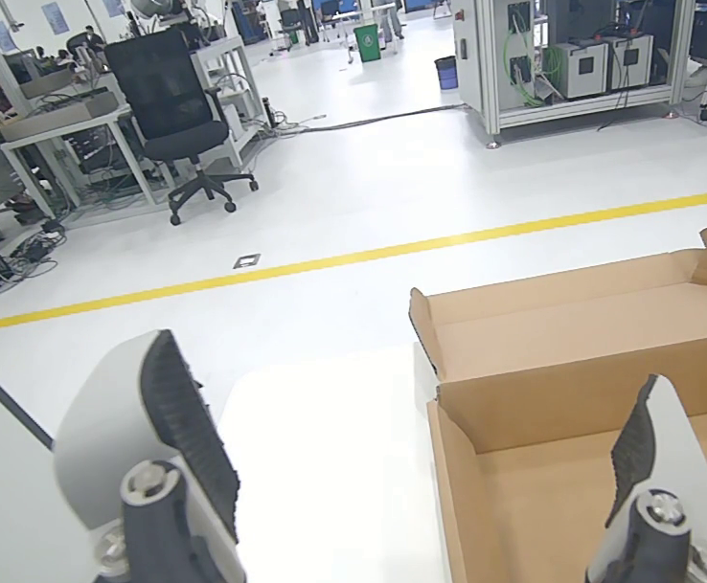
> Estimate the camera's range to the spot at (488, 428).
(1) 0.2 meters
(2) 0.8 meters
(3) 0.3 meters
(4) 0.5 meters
3
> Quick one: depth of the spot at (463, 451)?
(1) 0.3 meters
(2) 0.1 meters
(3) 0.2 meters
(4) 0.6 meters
1
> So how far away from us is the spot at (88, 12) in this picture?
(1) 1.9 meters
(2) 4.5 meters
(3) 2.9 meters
2
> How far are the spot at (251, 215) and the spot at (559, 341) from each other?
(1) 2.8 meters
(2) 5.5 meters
1
